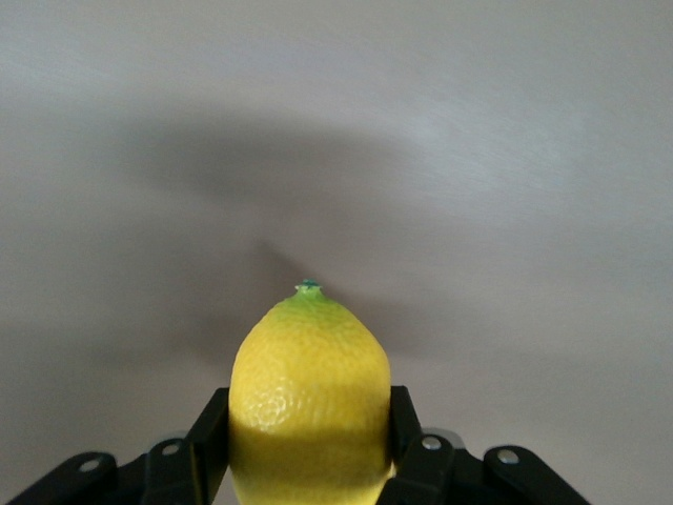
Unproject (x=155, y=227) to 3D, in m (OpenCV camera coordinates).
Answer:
(-0.103, -0.015, 0.227)

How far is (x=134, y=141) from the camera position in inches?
8.53

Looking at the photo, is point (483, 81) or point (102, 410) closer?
point (483, 81)

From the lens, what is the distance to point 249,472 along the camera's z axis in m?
0.13

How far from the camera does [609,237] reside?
21.5 cm

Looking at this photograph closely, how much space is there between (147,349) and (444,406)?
0.600 feet

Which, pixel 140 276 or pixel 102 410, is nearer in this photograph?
pixel 140 276

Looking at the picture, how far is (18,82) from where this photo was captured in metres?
0.21

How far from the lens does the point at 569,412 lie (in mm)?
241

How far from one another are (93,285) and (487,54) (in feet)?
0.82

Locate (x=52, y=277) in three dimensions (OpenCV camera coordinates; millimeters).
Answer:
(-170, 14, 238)

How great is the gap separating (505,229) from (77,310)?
0.827 ft

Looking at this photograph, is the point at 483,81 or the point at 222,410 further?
the point at 483,81

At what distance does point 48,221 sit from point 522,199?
262mm

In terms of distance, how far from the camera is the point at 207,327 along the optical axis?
0.24 m

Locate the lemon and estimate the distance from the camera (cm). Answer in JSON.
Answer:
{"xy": [309, 389], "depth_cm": 12.9}

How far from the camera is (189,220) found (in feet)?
0.74

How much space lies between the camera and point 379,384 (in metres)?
0.14
